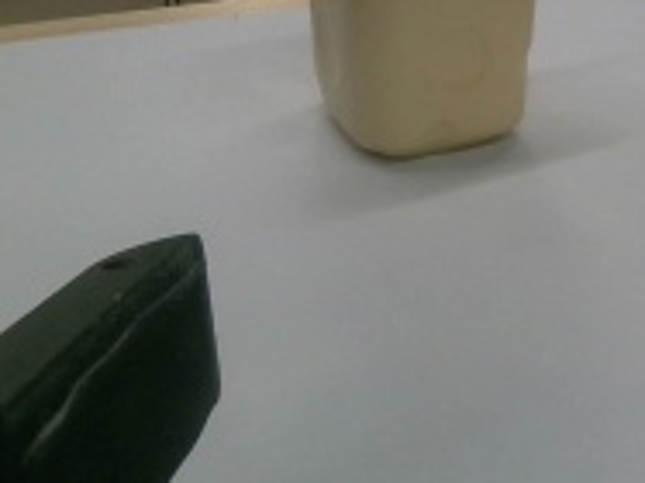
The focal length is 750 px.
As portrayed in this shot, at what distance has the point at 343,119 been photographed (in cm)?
32.6

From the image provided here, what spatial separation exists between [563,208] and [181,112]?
189 mm

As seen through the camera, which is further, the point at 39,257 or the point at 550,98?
the point at 550,98

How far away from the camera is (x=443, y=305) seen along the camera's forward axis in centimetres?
24.8

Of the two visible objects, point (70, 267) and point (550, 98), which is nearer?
point (70, 267)

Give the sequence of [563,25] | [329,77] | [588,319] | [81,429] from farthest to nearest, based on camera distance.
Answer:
[563,25]
[329,77]
[588,319]
[81,429]

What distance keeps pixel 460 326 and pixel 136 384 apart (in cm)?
17.1

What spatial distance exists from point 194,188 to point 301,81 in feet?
0.35

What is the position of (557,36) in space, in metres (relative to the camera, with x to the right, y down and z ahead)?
(0.141, -0.125, 0.432)

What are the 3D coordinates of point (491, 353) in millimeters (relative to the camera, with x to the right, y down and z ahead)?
(52, 35, 227)

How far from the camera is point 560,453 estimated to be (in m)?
0.20

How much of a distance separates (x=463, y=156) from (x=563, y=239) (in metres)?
0.07

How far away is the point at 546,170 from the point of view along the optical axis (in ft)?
1.02

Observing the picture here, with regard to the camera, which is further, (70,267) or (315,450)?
(70,267)

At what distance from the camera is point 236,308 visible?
0.840ft

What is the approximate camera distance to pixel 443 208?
293mm

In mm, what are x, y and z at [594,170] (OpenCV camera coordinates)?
(117, -31, 308)

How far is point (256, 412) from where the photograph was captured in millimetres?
220

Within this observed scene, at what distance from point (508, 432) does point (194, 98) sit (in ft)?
0.81

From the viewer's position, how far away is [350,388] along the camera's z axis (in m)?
0.22

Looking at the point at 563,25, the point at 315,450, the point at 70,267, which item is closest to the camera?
the point at 315,450

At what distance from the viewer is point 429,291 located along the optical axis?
0.834 ft

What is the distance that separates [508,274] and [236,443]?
0.352ft
